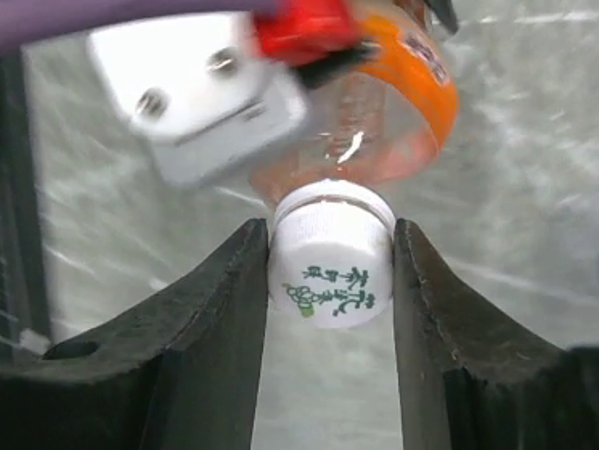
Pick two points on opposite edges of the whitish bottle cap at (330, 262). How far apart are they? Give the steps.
Physical size ≈ 3.4 cm
Endpoints: (329, 327), (333, 181)
Size in the image = √((333 - 329)² + (327 - 181)²) = 146 px
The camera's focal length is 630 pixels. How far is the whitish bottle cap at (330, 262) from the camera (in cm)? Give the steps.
Distance from the camera = focal length × physical size / size in the image = 630 × 3.4 / 146 = 14.7 cm
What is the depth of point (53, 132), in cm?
41.9
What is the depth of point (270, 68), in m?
0.133
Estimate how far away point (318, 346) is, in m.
0.460
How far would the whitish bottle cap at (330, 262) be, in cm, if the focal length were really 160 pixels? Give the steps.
Distance from the camera = focal length × physical size / size in the image = 160 × 3.4 / 146 = 3.7 cm
